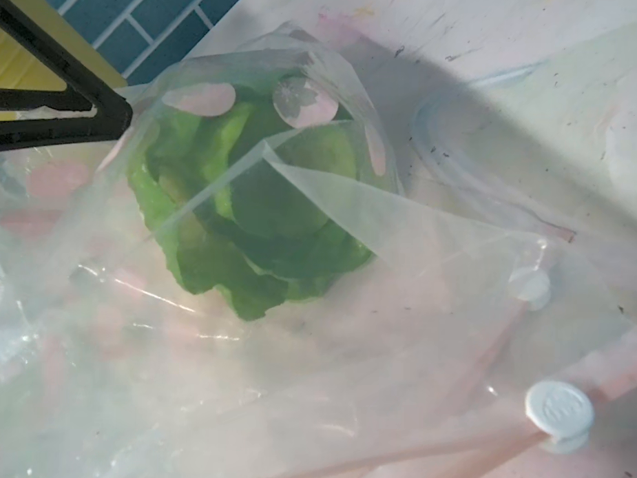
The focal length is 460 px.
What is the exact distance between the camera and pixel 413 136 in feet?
0.904

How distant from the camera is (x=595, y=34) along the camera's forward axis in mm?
245

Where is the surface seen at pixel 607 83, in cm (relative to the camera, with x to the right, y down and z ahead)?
(13.9, -6.9, 22.7)

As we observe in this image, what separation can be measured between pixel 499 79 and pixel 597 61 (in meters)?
0.047

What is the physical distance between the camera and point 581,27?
0.251 m

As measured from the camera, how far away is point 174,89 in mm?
217

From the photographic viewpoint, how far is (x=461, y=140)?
0.255 m

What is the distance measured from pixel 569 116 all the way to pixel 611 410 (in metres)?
0.132

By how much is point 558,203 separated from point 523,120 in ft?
0.171

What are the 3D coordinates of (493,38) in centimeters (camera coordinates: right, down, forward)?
(10.4, -11.0, 28.2)

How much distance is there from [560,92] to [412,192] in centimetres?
8.6

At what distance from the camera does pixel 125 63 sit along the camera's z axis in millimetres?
535

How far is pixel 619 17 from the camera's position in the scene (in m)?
0.242

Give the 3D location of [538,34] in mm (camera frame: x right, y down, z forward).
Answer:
(123, -106, 265)

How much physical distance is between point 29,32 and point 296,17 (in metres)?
0.284

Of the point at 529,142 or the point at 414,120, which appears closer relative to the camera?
the point at 529,142

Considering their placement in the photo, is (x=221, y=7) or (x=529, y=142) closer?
(x=529, y=142)

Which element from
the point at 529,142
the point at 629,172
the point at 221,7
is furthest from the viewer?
the point at 221,7

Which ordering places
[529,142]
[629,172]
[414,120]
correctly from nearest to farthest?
1. [629,172]
2. [529,142]
3. [414,120]

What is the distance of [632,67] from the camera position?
224 millimetres

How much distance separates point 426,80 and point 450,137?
0.052 metres

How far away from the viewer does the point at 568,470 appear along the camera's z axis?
0.517ft
